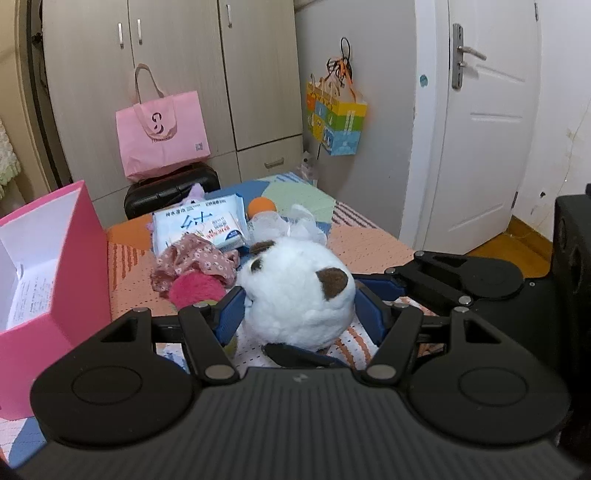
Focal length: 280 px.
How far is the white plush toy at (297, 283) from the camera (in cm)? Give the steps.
Physical span: about 5.8 cm
Opposite edges: (289, 344), (303, 240)
Span in pixels = sqrt((303 - 289)^2 + (344 - 240)^2) = 105 px
Depth = focal length * physical span / span in pixels = 280 * 5.8 / 105 = 15.5 cm
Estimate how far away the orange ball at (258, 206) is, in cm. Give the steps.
Physical span: about 3.6 cm
Opposite edges: (247, 210), (273, 202)
Span in pixels = sqrt((273 - 247)^2 + (210 - 202)^2) = 27 px
Depth = focal length * physical span / span in pixels = 280 * 3.6 / 27 = 37.3 cm
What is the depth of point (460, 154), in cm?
82.7
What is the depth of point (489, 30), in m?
0.599
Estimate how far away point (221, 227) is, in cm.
29.9
